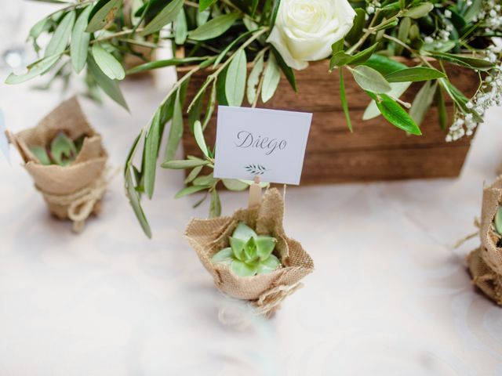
How far off is the rustic wooden crate at column 366, row 136 from whoever took this picture? Answer: That's 70.9 centimetres.
How far away from the viewer does the green leaf at column 151, row 153 sit? Answer: Depth: 61.4 centimetres.
From this vantage point, how far off is the white place card at column 260, row 144? Answer: That's 57.2 centimetres.
The burlap pot with green leaf at column 73, row 177 is how far from the camera? Answer: 65.6 centimetres or so.
How far off is the point at column 495, row 153 from whoever took this picture? Answer: It's roughly 79.2 centimetres from the lens.
